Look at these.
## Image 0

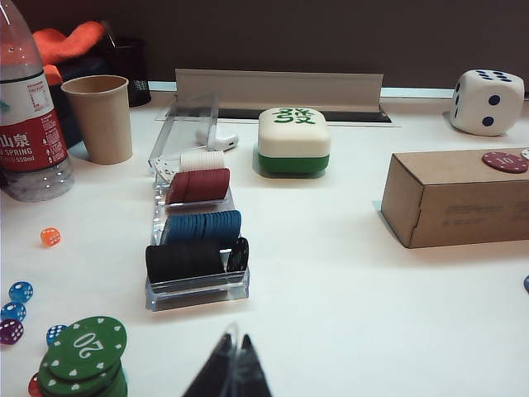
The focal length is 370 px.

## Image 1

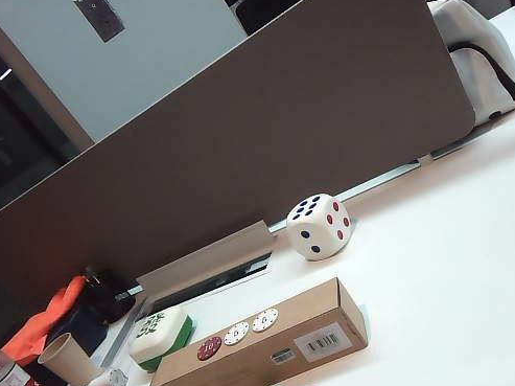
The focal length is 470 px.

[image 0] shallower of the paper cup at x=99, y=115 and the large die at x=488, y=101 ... The paper cup.
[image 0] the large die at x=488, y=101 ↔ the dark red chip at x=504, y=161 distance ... 25 centimeters.
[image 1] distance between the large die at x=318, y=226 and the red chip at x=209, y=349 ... 26 centimeters.
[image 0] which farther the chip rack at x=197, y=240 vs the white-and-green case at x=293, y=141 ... The white-and-green case.
